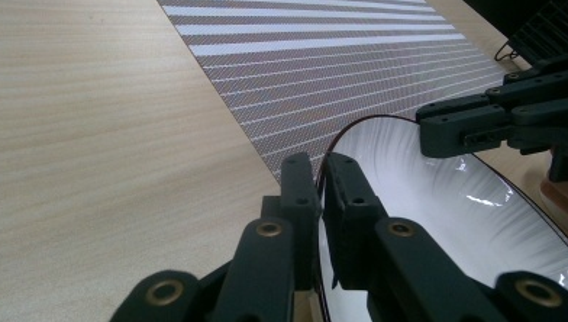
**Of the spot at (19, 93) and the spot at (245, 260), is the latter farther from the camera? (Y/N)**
N

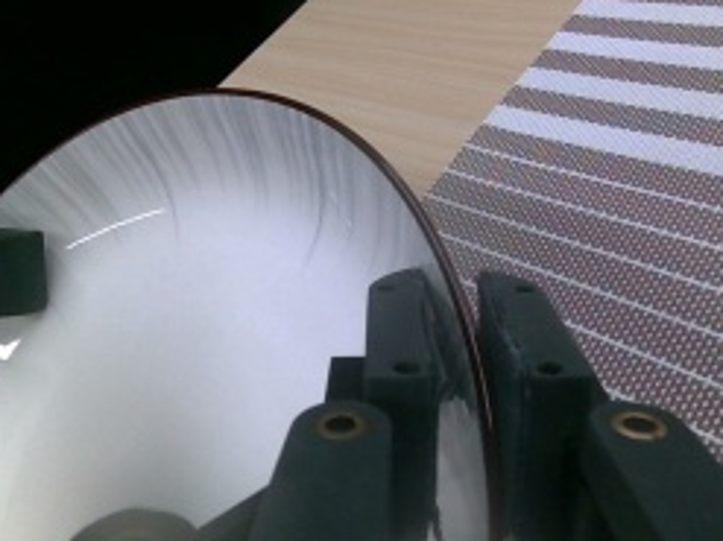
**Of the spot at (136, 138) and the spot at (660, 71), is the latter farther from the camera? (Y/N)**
Y

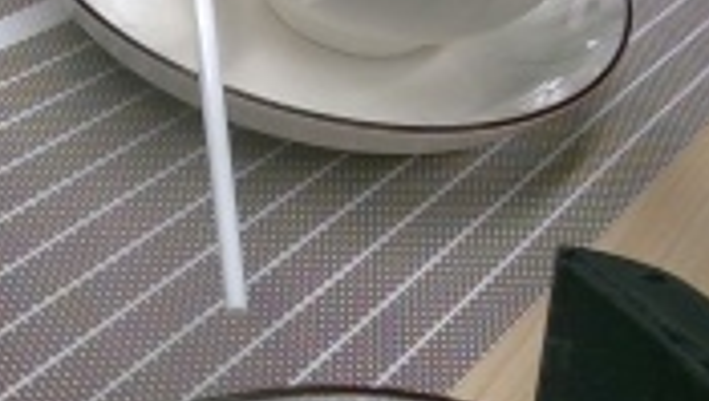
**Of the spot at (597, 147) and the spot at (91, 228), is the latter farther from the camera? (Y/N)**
N

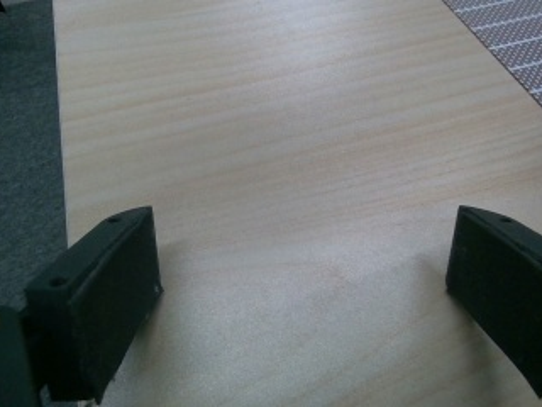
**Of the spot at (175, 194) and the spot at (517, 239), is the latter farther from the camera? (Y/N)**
N

